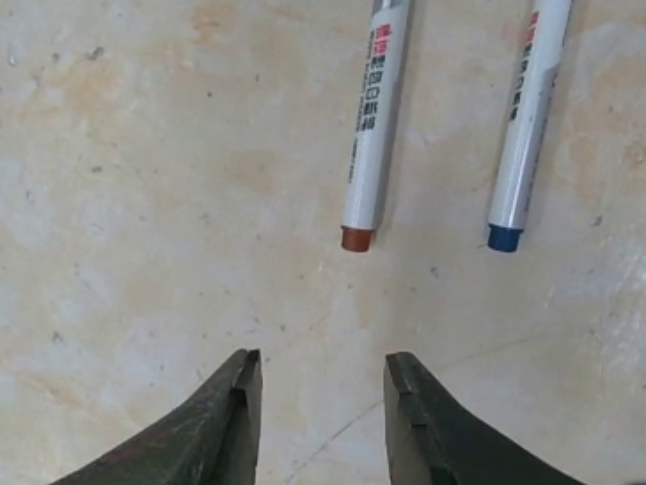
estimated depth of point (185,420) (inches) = 4.0
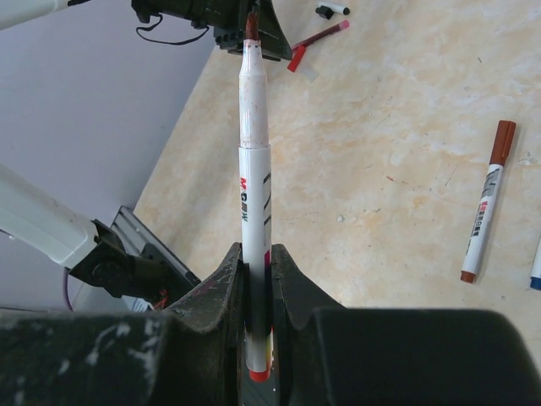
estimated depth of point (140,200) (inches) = 28.8
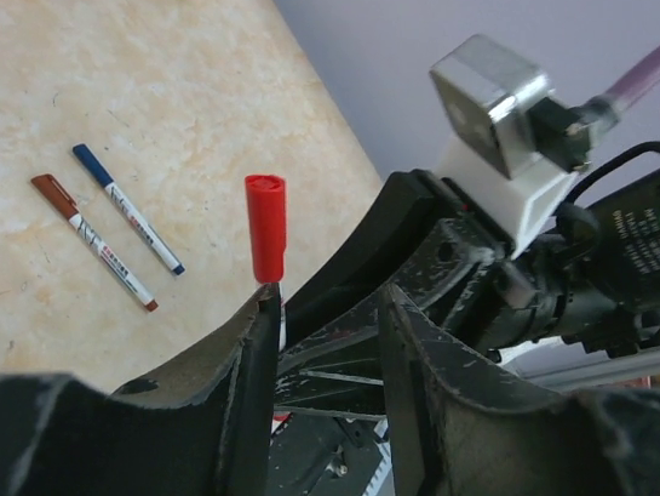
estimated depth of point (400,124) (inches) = 29.6
